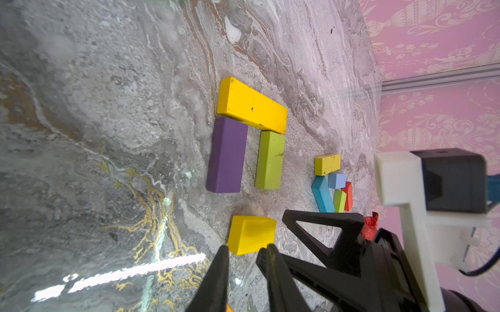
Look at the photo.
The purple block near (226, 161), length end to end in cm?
5.9
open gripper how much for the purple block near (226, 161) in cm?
3.0
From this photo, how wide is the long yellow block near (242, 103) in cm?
3.2
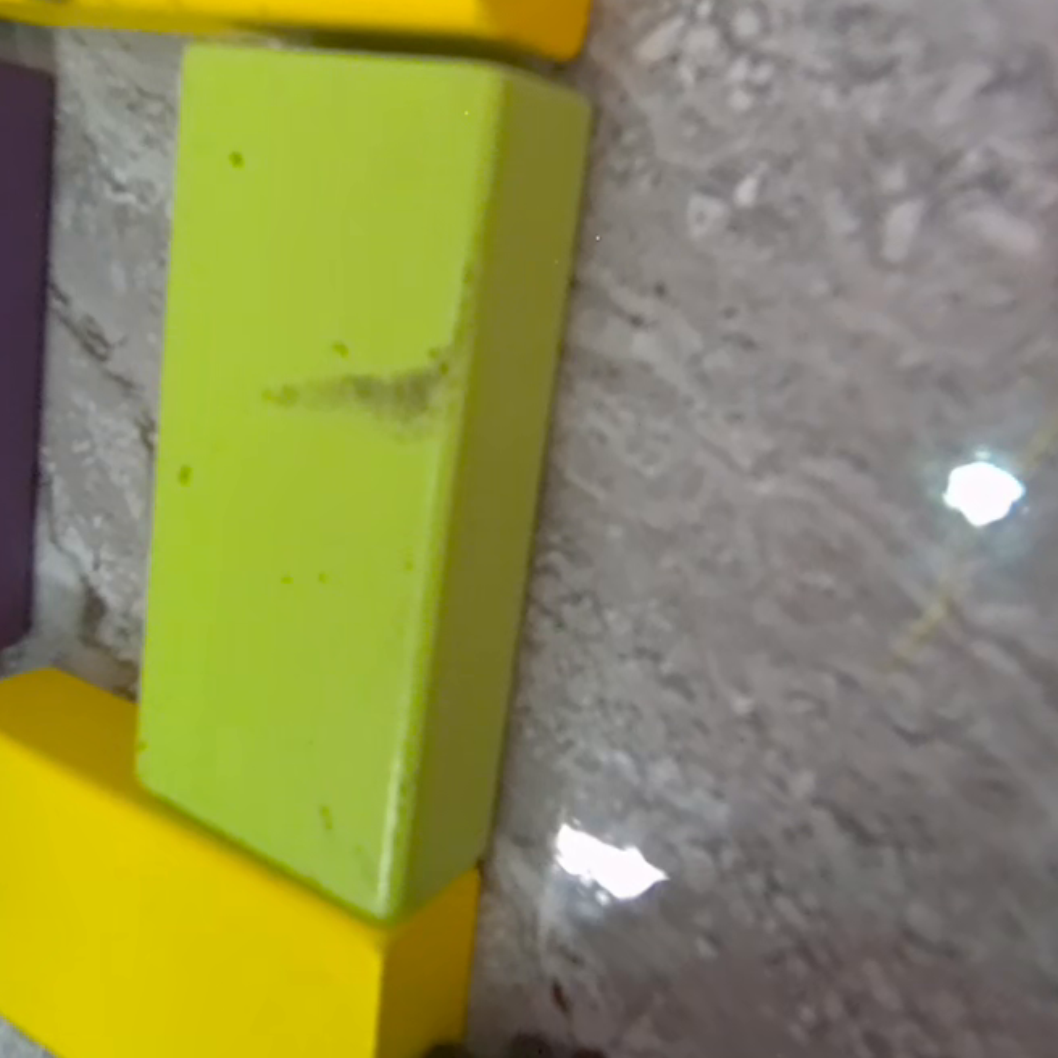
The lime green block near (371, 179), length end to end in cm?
5.9
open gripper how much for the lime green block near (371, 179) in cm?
3.2
